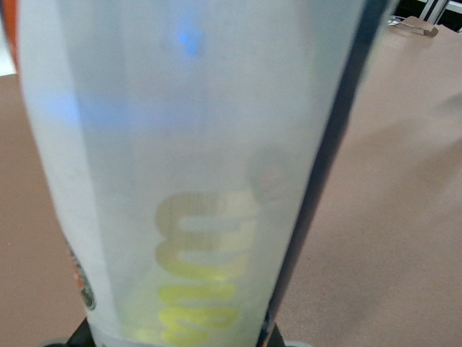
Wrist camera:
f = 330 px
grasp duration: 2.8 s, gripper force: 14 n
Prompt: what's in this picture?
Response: a blurry close-up of a pale, whitish container or package with yellowish lettering, in front of a plain brownish surface.

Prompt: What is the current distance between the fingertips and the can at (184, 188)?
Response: 120 mm

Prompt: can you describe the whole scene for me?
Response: a pale, cloudy-looking item with faded yellow-green lettering fills much of the view, held very close to the camera. behind it is a plain brownish surface, with a few small metallic-looking bits in the top right corner. dark parts that are probably the gripper show at the bottom edge.

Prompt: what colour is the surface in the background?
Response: brownish beige

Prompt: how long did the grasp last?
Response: the grasp lasted 2.8 s.

